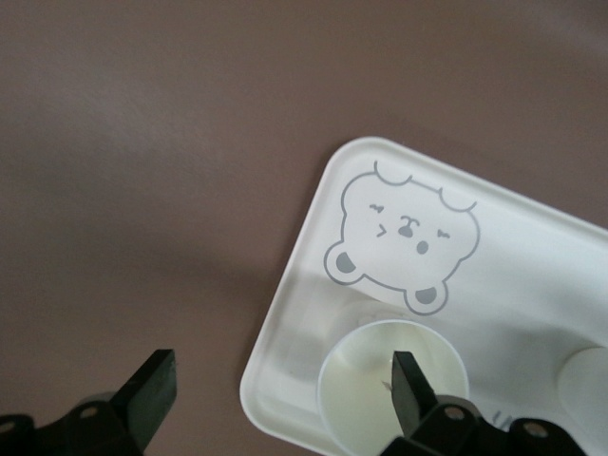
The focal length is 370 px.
What's the fingertip-to-target distance if the target is the tray seen at x=532, y=267 in centimetres? Approx. 20.3cm
